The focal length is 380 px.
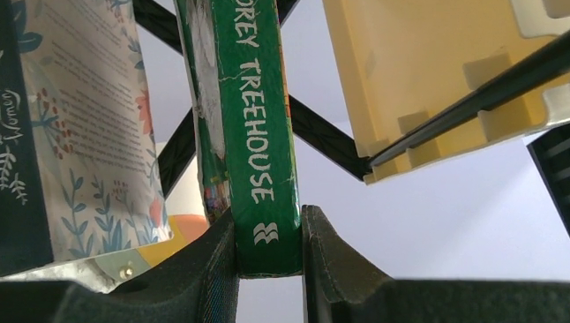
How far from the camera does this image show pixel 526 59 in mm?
111

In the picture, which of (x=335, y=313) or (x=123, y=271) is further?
(x=123, y=271)

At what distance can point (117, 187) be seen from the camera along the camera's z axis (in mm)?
202

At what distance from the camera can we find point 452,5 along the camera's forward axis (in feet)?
0.55

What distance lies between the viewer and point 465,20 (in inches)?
6.22

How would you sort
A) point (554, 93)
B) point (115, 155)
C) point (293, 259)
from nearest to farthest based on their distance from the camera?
1. point (554, 93)
2. point (293, 259)
3. point (115, 155)

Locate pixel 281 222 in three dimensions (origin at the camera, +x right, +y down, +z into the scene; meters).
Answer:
(-0.001, 0.020, 0.125)

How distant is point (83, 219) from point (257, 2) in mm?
113

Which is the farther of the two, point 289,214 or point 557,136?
point 557,136

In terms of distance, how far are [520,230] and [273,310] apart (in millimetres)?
562

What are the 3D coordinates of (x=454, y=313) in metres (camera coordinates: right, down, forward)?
(0.015, 0.013, 0.032)

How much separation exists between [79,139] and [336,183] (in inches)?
29.92

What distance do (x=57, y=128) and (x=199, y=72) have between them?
0.06m

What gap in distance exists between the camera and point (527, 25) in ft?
0.35

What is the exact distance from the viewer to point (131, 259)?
641mm

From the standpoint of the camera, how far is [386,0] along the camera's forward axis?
24.9 cm

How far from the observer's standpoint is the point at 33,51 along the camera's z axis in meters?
0.15

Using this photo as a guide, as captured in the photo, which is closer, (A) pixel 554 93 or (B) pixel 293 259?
(A) pixel 554 93

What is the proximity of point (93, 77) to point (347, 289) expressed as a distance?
189 millimetres

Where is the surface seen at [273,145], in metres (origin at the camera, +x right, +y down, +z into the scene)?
(-0.004, -0.005, 0.126)

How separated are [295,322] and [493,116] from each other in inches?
29.77

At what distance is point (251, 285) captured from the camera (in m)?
0.83

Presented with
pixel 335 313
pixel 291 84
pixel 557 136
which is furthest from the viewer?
pixel 557 136
